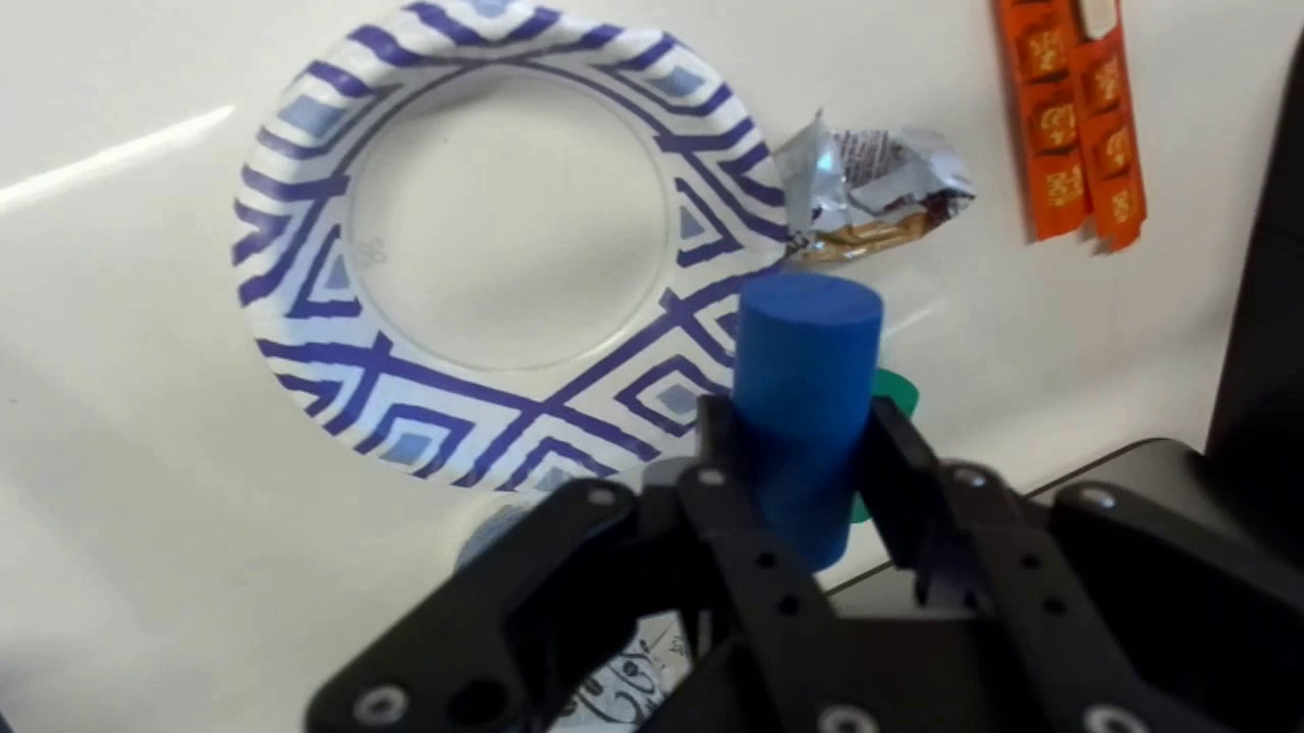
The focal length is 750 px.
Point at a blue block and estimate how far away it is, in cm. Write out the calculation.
Pixel: (807, 355)
Edges: (737, 413), (864, 428)
Size in pixels = √((864 − 737)² + (428 − 413)²) = 128 px
Physical size ≈ 2.7 cm
Distance from the camera = focal length × physical size / size in pixels = 750 × 2.7 / 128 = 15.8 cm
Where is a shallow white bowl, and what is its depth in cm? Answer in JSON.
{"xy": [499, 223], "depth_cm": 23.1}
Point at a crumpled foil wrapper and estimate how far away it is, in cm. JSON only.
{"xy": [877, 187], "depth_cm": 23.6}
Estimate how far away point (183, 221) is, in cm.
21.1
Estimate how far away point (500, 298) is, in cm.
24.5
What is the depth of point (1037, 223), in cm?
27.6
